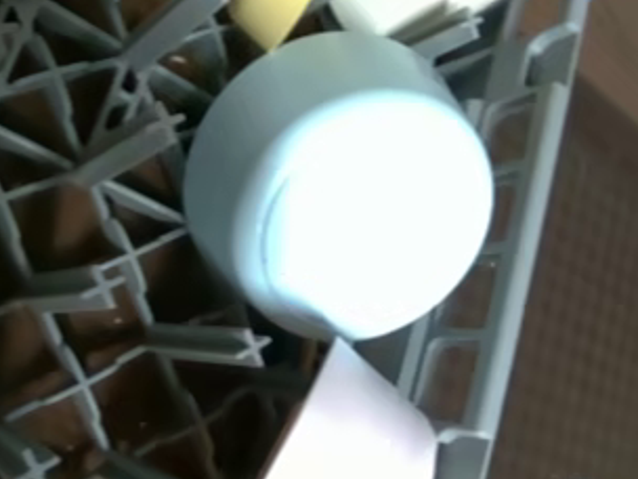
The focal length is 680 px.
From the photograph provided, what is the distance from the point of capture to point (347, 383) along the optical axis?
0.21 meters

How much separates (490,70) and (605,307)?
0.22m

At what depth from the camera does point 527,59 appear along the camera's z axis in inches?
13.29

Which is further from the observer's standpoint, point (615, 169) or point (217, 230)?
point (615, 169)

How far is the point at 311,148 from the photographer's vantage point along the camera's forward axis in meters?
0.22

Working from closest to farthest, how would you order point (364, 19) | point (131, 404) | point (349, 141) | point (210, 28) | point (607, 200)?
1. point (349, 141)
2. point (131, 404)
3. point (210, 28)
4. point (364, 19)
5. point (607, 200)

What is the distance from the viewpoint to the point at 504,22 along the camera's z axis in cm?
35.9

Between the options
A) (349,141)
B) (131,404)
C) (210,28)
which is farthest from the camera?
(210,28)

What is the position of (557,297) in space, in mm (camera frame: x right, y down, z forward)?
(155, 39, 459)

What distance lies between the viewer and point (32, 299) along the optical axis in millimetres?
238

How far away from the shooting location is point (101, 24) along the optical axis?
283 mm

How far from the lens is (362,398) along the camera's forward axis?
213 mm

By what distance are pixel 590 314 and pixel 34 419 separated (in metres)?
0.37

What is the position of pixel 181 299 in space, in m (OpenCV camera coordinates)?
(-0.061, 0.026, 0.296)

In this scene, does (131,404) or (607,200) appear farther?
(607,200)

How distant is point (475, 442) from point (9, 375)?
7.20 inches

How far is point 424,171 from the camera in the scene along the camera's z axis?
0.24 m

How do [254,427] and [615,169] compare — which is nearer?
[254,427]

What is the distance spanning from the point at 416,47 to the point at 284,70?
0.314 ft

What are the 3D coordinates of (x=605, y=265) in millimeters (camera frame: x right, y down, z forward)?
(199, 19, 494)

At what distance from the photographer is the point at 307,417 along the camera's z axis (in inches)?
7.76

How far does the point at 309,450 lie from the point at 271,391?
108 millimetres

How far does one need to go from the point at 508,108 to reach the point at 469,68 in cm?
4.6
